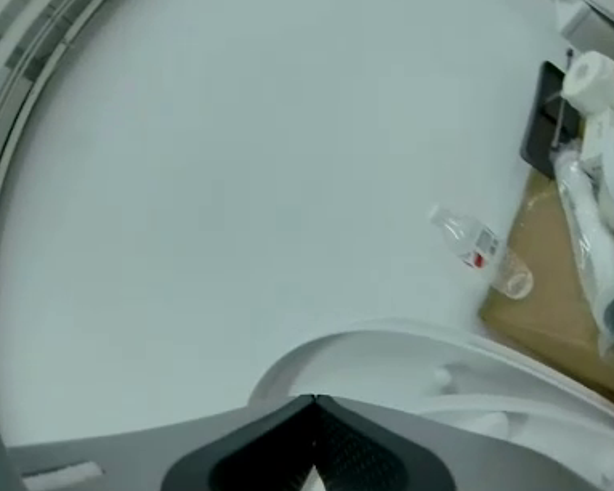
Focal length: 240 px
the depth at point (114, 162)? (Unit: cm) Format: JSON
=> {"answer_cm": 61.0}
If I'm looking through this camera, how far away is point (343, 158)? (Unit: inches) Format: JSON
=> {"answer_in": 20.2}
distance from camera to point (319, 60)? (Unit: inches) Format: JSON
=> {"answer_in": 21.7}
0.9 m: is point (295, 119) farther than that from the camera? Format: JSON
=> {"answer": false}
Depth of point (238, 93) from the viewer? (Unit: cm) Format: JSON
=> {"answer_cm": 57.0}
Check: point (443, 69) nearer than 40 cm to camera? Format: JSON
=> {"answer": false}
